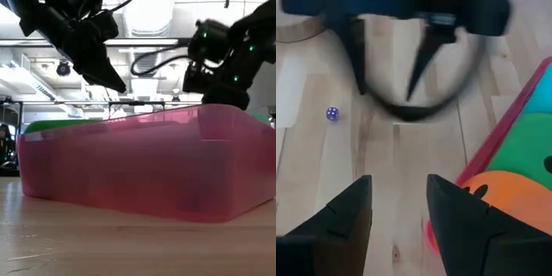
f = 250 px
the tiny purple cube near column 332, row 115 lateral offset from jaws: 72 mm to the left
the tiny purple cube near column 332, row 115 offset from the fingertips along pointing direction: 222 mm
